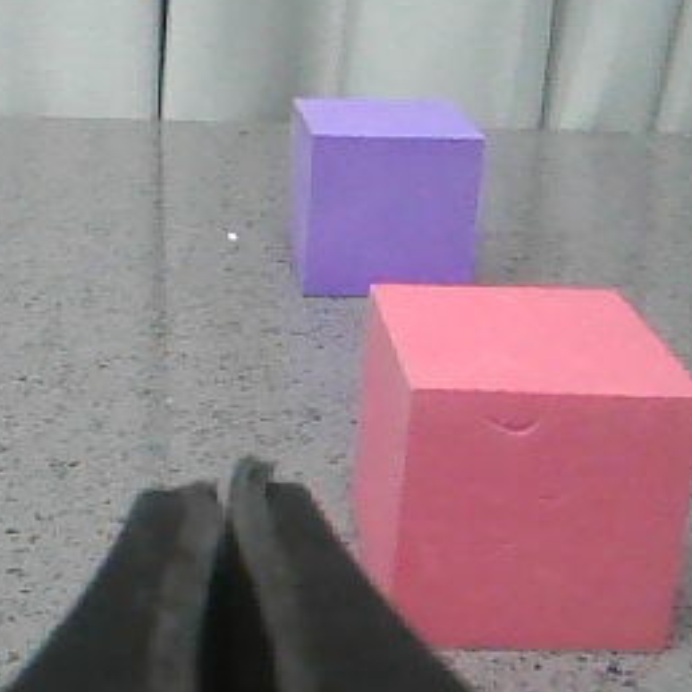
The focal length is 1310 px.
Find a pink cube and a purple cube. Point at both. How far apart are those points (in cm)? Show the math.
Pink cube: at (529, 419), depth ≈ 25.8 cm
Purple cube: at (387, 167), depth ≈ 45.5 cm
Difference in the image plane ≈ 6.5 cm
Depth difference = 45.5 − 25.8 = 19.7 cm
Distance = √(difference in the image plane² + depth difference²) = √(6.5² + 19.7²) = 20.7 cm
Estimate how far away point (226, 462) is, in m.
0.35
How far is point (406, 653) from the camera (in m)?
0.09
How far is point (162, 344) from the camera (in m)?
0.42
